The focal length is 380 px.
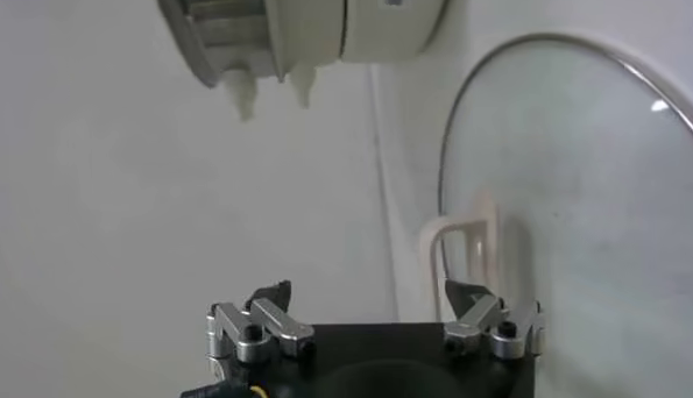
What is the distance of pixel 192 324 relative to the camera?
67.1 centimetres

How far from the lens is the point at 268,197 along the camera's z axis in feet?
2.166

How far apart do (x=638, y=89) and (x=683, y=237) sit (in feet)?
0.205

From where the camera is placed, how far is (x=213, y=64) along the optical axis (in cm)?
32.5

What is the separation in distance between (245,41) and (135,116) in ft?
1.364

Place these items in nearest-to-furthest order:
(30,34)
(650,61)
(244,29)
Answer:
(650,61)
(244,29)
(30,34)

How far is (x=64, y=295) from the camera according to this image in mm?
644

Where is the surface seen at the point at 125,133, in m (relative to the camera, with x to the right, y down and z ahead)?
(-0.363, -0.108, 0.624)

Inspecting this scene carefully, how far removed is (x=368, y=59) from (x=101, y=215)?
0.532 m

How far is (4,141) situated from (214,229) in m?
0.359

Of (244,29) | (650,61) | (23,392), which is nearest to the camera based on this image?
(650,61)

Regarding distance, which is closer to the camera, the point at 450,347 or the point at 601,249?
the point at 450,347

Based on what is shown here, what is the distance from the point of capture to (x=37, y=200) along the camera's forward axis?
62.6 centimetres

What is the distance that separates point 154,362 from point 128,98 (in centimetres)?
45.5

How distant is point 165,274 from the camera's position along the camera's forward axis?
0.657 m

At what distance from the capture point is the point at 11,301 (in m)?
0.637

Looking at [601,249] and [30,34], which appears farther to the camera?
[30,34]

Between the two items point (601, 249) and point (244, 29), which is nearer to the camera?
point (601, 249)

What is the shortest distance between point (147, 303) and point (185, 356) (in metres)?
0.117

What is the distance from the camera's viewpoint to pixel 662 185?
0.152 metres

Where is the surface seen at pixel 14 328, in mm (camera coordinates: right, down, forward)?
(-560, 219, 641)

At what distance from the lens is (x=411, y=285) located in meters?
0.567

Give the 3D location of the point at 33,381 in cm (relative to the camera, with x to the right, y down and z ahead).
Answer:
(-53.8, 31.2, 65.3)
